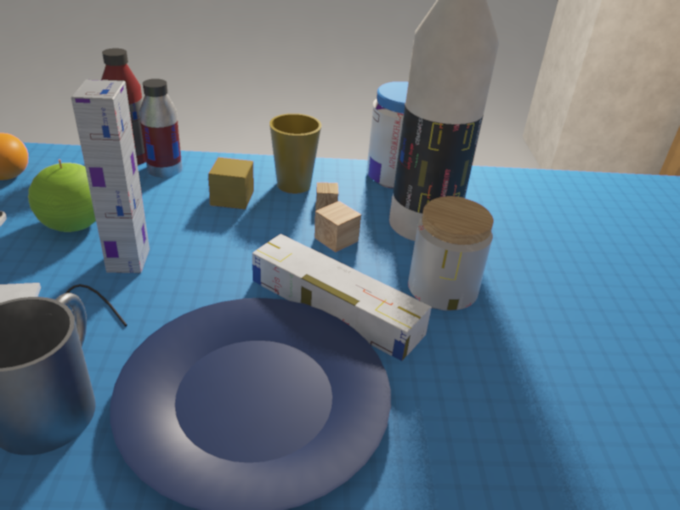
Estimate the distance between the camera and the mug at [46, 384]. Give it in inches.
About 17.1 inches from the camera.
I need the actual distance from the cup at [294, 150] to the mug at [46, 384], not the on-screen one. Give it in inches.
Estimated: 16.8 inches.
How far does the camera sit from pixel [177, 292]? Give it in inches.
24.8 inches from the camera.
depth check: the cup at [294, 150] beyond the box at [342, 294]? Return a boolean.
True
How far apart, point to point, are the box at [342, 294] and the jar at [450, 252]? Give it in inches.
Somewhere around 4.4 inches.
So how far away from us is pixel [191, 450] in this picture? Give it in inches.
It's 18.6 inches away.
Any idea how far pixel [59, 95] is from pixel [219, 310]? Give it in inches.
I get 92.4 inches.
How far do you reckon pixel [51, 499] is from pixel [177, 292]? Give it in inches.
Just about 9.4 inches.
